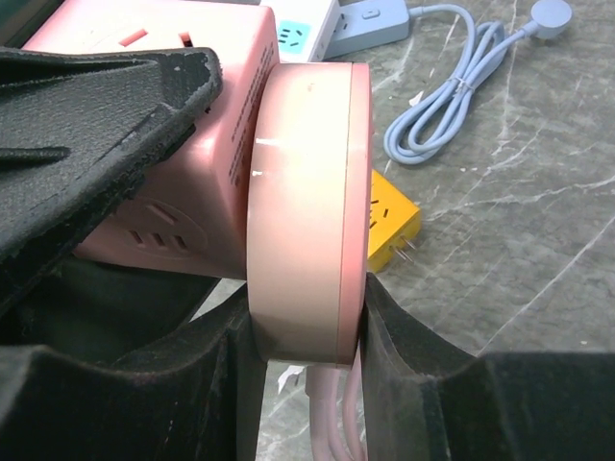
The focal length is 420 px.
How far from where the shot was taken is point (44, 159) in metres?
0.076

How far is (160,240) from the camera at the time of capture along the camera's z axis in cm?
11.5

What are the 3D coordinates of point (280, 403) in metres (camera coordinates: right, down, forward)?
(-0.023, 0.151, 0.365)

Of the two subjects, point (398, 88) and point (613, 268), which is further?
point (398, 88)

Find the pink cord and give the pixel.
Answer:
(332,413)

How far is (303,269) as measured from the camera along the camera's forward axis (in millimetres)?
100

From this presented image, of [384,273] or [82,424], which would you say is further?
[384,273]

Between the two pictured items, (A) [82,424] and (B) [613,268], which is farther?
(B) [613,268]

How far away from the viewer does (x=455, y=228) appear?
37.5 cm

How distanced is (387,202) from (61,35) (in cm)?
26.5

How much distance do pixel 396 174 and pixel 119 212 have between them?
33.2 cm

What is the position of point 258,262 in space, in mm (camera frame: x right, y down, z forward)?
(-12, 8, 102)

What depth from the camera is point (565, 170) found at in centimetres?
36.7

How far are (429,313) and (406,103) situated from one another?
21.6 centimetres

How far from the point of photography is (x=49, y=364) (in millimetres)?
39

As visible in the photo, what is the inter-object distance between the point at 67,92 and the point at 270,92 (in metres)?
0.044

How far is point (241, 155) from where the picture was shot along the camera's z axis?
0.099 metres

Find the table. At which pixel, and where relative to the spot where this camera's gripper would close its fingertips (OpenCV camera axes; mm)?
(589,240), offset (240, -9, 194)

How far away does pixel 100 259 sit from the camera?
0.135m
